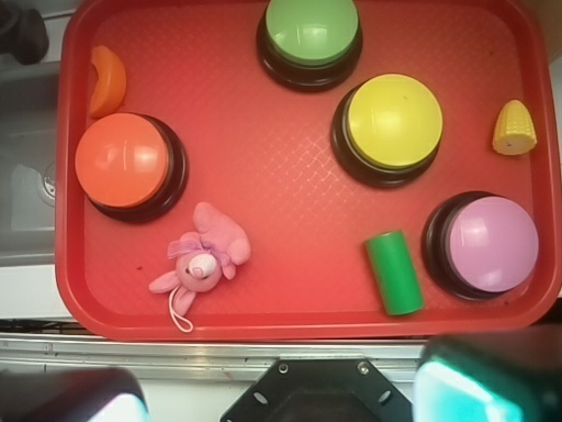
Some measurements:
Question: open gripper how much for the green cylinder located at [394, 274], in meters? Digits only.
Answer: 0.030

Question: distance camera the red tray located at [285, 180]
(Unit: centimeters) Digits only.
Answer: 30.0

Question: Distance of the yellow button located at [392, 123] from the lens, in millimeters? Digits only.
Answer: 270

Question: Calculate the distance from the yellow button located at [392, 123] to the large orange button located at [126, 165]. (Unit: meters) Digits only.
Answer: 0.201

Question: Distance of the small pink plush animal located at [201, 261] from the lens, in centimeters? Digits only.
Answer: 26.3

